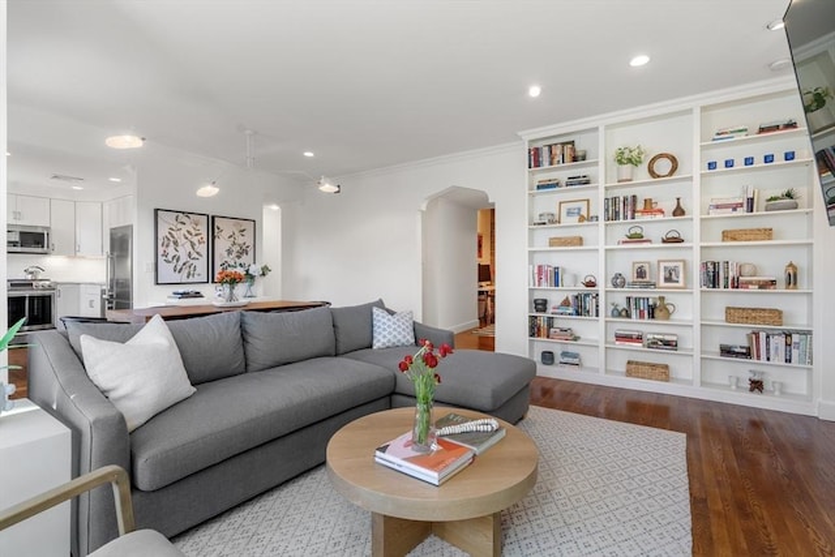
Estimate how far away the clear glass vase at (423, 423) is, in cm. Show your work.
Edges: (423, 400), (423, 452)
Actual span ~ 21.1 cm
Apparent span = 452 - 400 = 52 px
Focal length ~ 410 px
Distance from the camera = focal length * actual span / apparent span = 410 * 21.1 / 52 = 166.4 cm
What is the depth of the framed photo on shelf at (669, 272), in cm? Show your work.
Edges: (671, 259), (671, 288)
Actual span ~ 27.1 cm
Apparent span = 288 - 259 = 29 px
Distance from the camera = focal length * actual span / apparent span = 410 * 27.1 / 29 = 383.1 cm
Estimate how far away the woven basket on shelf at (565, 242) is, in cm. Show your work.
Edges: (548, 242), (583, 241)
Actual span ~ 38.5 cm
Apparent span = sqrt((583 - 548)**2 + (242 - 241)**2) = 35 px
Distance from the camera = focal length * actual span / apparent span = 410 * 38.5 / 35 = 451.0 cm
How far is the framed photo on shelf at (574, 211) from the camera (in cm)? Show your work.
Edges: (558, 211), (589, 211)
Actual span ~ 34.4 cm
Apparent span = 589 - 558 = 31 px
Distance from the camera = focal length * actual span / apparent span = 410 * 34.4 / 31 = 455.0 cm
